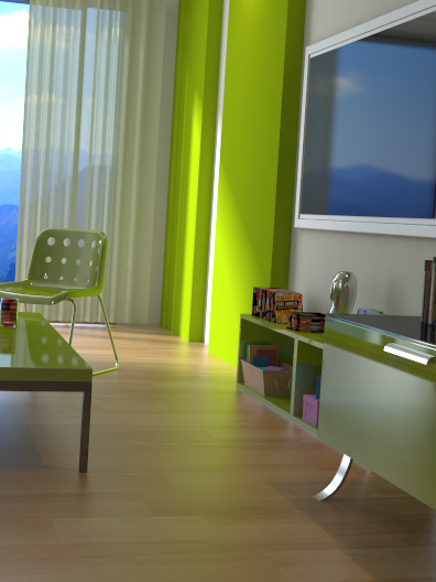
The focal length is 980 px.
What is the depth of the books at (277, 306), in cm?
486.1
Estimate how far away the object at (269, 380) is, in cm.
489.4
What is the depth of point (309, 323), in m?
4.428
